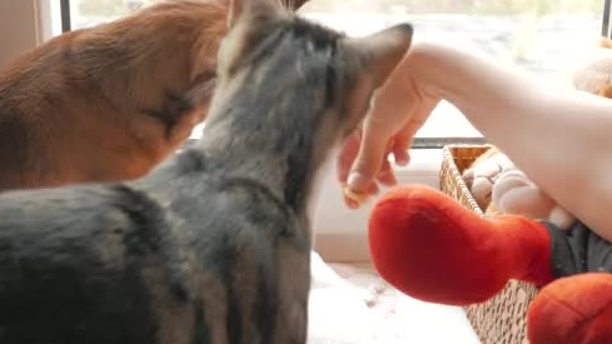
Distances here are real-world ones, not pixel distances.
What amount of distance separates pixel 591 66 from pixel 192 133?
0.52 metres

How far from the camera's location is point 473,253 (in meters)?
0.84

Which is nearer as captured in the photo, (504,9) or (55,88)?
(55,88)

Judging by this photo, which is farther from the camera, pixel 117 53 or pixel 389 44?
pixel 117 53

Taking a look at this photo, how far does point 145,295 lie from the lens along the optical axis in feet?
1.69

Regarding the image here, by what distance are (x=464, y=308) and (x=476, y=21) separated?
0.50 m

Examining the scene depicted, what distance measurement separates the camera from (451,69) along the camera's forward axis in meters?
0.95

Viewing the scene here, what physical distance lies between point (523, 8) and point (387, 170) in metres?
0.56

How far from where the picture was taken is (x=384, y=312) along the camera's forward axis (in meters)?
1.21

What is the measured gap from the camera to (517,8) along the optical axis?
144 centimetres

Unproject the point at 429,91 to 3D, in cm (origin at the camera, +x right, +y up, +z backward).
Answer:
(14, 9, -98)

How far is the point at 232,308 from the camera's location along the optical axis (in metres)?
0.57

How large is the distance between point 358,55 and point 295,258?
0.61 ft

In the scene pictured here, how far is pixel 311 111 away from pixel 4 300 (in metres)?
0.29

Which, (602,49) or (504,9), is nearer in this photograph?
(602,49)

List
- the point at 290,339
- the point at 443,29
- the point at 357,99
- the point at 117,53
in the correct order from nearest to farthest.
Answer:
the point at 290,339 < the point at 357,99 < the point at 117,53 < the point at 443,29

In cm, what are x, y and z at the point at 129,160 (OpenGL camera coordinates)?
(-20, 1, -102)

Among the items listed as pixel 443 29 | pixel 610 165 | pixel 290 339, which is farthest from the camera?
pixel 443 29

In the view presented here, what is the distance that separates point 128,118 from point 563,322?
1.76ft

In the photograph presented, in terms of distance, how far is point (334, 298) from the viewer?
1.10 m

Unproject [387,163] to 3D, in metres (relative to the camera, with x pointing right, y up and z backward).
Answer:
(0.09, 0.01, -1.02)

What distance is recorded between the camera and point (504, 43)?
1454 millimetres

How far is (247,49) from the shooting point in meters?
0.74
